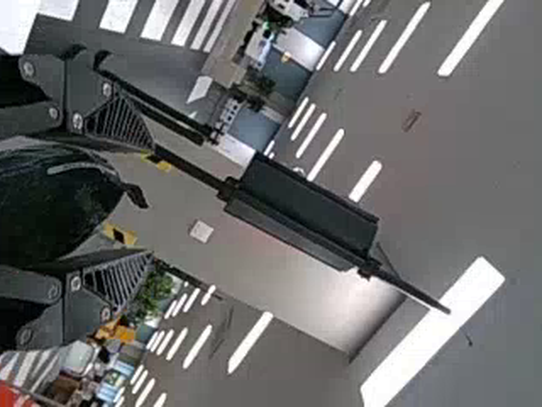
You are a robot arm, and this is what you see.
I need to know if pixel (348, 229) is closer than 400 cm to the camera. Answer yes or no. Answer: Yes.
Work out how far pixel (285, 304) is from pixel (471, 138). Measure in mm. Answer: Roughly 1972 mm in a straight line.
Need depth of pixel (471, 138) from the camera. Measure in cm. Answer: It's 291.5 cm away.
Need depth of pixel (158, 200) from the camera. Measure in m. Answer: 2.326 m from the camera.
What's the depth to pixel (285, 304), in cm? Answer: 256.7 cm from the camera.
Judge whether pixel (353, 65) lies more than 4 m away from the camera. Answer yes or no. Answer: Yes.
